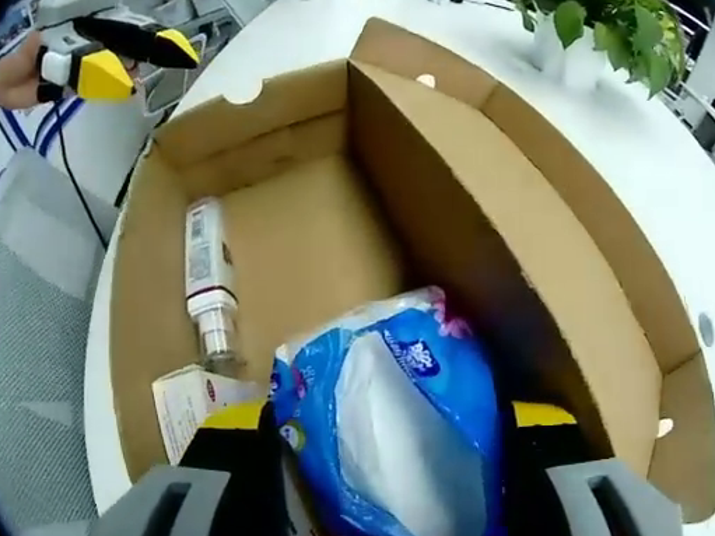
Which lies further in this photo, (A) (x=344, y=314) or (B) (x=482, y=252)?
(A) (x=344, y=314)

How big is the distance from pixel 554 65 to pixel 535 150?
12.46 inches

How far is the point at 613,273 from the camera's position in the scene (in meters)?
0.153

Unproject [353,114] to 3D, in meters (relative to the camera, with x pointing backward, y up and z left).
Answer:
(-0.200, 0.115, 0.005)

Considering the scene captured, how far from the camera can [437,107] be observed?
0.168 m

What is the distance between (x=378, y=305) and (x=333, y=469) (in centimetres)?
7.0

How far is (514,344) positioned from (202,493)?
113 mm

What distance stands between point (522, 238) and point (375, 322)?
0.067 meters

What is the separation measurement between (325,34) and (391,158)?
50.8 cm

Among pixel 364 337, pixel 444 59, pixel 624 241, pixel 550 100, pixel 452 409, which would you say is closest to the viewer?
pixel 452 409

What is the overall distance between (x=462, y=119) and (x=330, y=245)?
12.6cm

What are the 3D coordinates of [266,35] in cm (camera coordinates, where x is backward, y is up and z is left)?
(-50.5, 53.8, 22.8)

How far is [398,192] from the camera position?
170 millimetres

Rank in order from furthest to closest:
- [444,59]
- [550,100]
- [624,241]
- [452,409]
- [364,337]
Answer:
[550,100] > [444,59] > [624,241] > [364,337] > [452,409]

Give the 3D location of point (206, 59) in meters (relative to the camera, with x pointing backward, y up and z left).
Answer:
(-1.379, 1.352, 1.026)

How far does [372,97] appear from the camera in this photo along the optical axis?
156mm

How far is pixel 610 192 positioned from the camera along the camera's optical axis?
0.151 meters

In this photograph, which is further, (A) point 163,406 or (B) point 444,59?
(B) point 444,59

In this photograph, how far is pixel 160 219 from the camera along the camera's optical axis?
0.505ft

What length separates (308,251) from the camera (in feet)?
0.644

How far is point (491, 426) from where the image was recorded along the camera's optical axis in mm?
86

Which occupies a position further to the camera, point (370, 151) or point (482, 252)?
point (370, 151)

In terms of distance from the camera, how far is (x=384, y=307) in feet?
0.412
